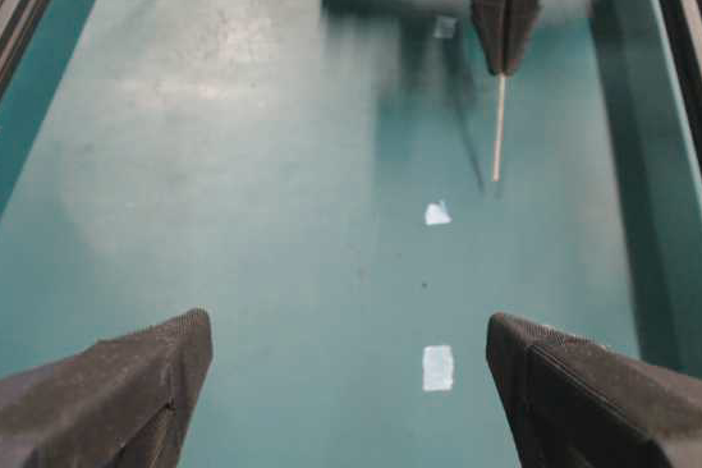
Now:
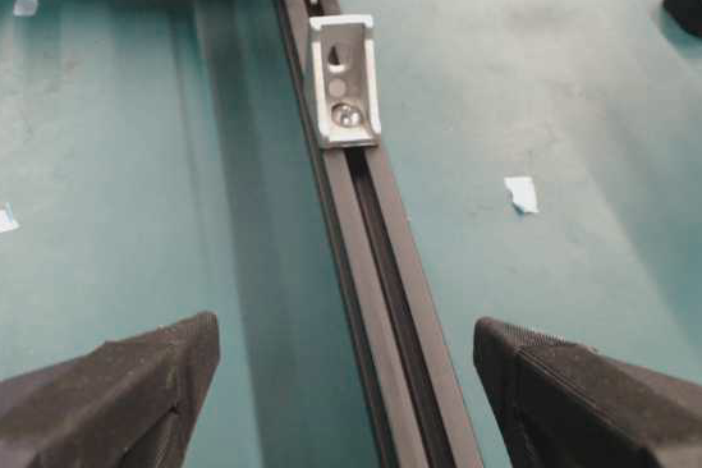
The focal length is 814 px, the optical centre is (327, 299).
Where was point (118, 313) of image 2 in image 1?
[532, 306]
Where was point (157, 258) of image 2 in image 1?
[563, 265]
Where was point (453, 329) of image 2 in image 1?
out of view
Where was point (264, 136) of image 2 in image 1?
[652, 170]
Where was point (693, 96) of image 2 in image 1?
out of view
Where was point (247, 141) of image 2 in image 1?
[637, 173]
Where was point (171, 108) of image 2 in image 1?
[571, 135]
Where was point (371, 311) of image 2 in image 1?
out of view
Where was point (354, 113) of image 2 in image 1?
out of view
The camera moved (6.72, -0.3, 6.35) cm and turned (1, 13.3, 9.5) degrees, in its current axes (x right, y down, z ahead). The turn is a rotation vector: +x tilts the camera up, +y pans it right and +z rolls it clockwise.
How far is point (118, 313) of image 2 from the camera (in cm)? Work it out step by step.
In image 1: (532, 306)
Lens distortion: small
Corrected for the turn = (532, 306) rotated by (-1, -13.3, -9.5) degrees = (339, 302)
Parallax in x = 339 - 118 = 221 px
Pixels from centre = 339 - 327 = 12 px
Depth = (focal length * move right - pixels from centre * move ahead) / parallax = (814 * 6.72 - 12 * 6.35) / 221 = (5470.08 - 76.2) / 221 = 5393.88 / 221 = 24.4 cm
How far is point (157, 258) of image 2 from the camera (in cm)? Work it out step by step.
In image 1: (563, 265)
Lens distortion: small
Corrected for the turn = (563, 265) rotated by (-1, -13.3, -9.5) degrees = (361, 259)
Parallax in x = 361 - 157 = 204 px
Pixels from centre = 361 - 327 = 34 px
Depth = (focal length * move right - pixels from centre * move ahead) / parallax = (814 * 6.72 - 34 * 6.35) / 204 = (5470.08 - 215.9) / 204 = 5254.18 / 204 = 25.8 cm
